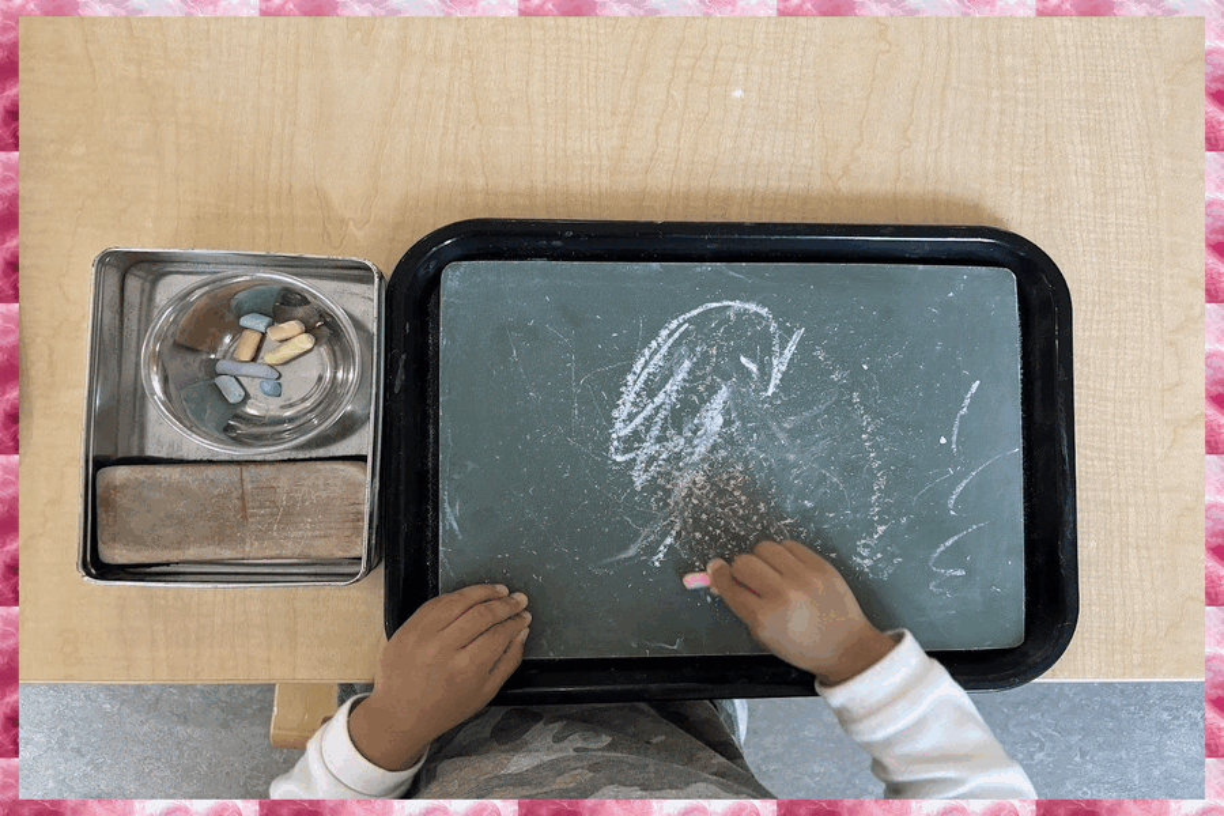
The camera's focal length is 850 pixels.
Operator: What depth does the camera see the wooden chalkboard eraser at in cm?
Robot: 45.0
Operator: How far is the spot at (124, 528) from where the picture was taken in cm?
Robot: 44.6
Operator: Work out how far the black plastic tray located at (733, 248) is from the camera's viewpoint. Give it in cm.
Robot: 47.4
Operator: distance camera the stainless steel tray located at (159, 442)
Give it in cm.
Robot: 47.0
